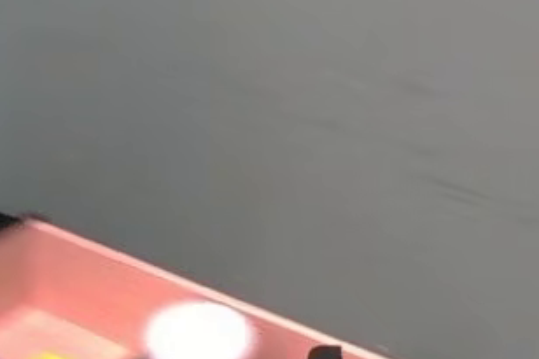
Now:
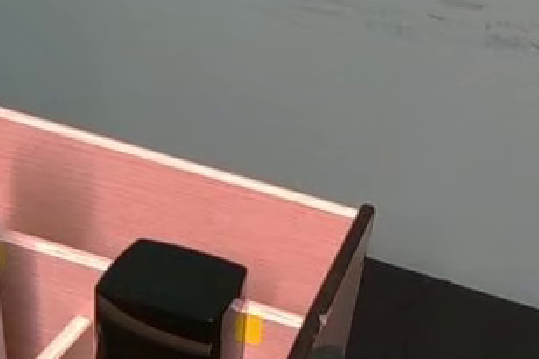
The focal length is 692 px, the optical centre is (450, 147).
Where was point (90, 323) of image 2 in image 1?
out of view
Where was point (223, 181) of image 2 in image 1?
out of view
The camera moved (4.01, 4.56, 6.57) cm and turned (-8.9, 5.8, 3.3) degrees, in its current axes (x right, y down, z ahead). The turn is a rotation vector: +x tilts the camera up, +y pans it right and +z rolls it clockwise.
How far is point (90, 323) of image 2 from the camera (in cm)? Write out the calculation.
Match in image 1: out of view, so can't triangulate
Depth ≈ 23.9 cm
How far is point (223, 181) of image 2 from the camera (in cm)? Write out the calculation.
Match in image 1: out of view, so can't triangulate
Depth ≈ 27.0 cm
